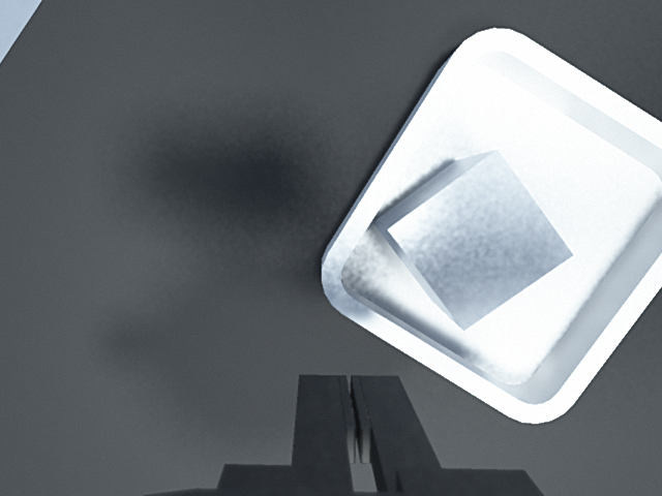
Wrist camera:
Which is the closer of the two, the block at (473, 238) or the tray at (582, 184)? The block.
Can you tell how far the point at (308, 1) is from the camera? 17.0 centimeters.
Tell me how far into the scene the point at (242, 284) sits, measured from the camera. 18.2 centimeters.
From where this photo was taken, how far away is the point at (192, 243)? 17.9 centimeters.
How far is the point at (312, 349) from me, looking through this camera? 18.6 centimeters.
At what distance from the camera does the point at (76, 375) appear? 18.5 centimeters.
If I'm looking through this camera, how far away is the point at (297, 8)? 17.0 centimeters.
